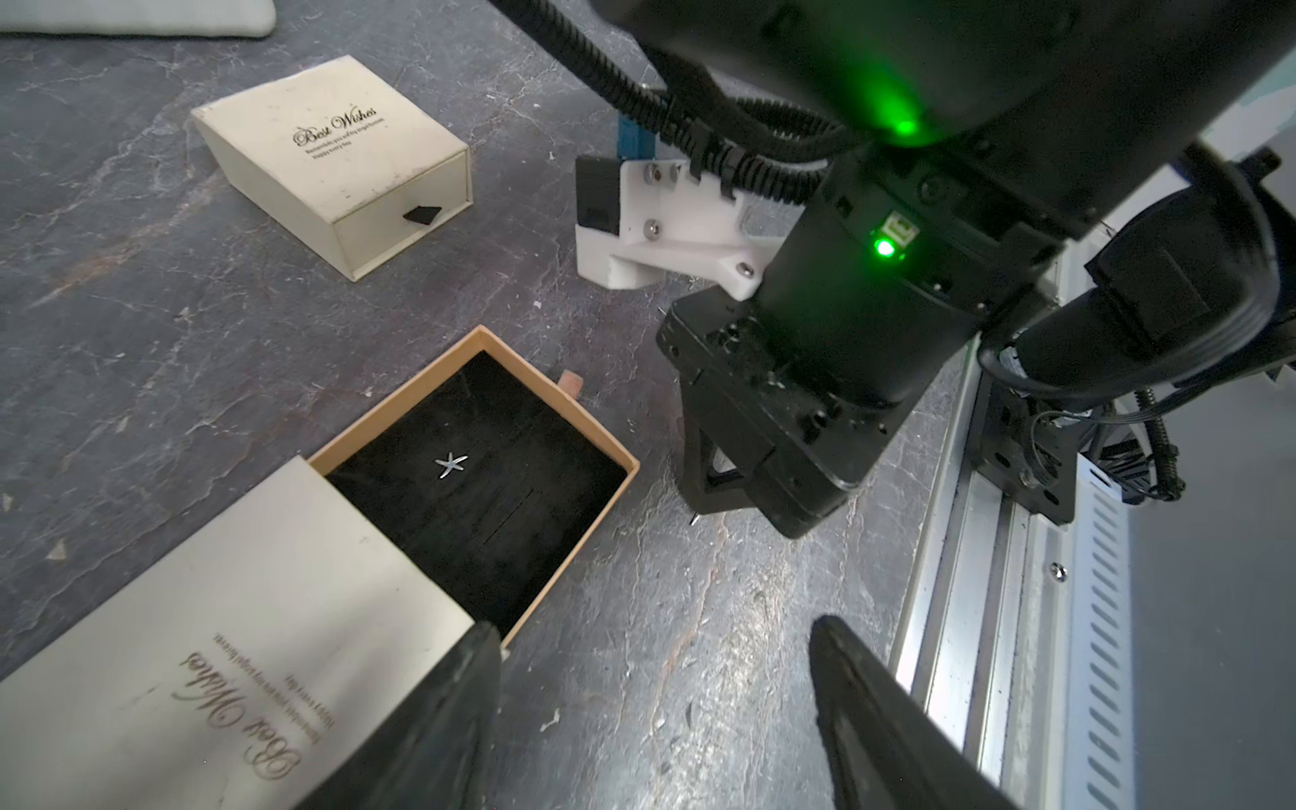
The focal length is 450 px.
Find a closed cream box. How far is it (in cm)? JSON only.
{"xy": [329, 160], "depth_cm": 20.0}
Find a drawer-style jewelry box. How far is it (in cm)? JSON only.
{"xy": [244, 595], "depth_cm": 12.9}
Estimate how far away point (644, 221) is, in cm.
16.2
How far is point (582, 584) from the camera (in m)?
0.19
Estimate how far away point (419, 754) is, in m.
0.07
